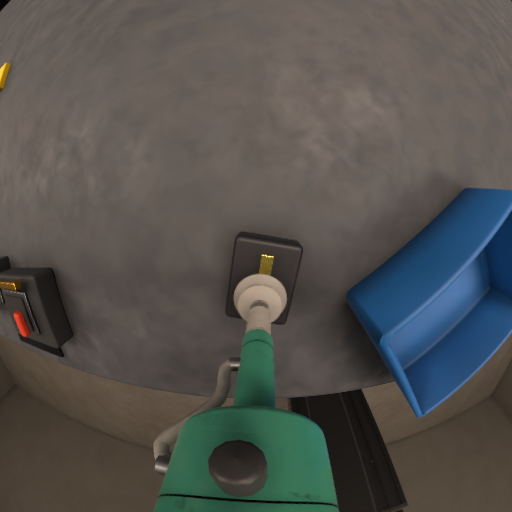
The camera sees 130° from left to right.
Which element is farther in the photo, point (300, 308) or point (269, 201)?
point (300, 308)

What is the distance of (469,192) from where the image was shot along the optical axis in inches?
6.71

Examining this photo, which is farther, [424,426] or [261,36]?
[424,426]

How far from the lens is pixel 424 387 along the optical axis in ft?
0.64

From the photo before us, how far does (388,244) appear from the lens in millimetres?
210

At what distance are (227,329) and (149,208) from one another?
0.15 meters

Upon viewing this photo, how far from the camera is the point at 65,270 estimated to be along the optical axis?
9.17 inches

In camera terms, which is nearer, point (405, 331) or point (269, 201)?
point (269, 201)

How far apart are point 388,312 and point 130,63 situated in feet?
1.22

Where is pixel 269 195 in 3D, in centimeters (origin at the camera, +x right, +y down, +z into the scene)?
(1.3, -5.6, 20.4)

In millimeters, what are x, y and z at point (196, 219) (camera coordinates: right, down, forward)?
(-58, -35, 211)

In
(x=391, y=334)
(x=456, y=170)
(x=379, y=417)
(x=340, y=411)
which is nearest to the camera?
(x=391, y=334)

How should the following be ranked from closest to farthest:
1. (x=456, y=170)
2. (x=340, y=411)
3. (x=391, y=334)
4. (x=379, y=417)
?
(x=391, y=334) < (x=456, y=170) < (x=340, y=411) < (x=379, y=417)

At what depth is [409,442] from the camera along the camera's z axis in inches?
52.67

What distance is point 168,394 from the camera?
1.26 meters

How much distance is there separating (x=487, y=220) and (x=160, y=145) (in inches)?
12.71

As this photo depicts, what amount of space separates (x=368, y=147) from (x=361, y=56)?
0.377 feet

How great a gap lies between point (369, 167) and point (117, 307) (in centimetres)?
32.9

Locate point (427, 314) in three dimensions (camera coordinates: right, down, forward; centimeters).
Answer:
(22.0, 7.5, 22.4)

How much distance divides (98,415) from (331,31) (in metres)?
2.82

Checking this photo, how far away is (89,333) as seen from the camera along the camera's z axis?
25.7 cm

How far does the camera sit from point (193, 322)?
0.788 feet

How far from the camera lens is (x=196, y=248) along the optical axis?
21.9 centimetres
